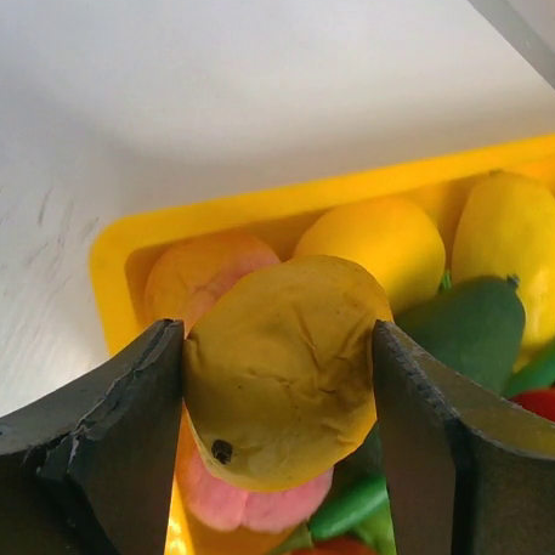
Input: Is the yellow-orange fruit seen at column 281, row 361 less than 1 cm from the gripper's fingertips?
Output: no
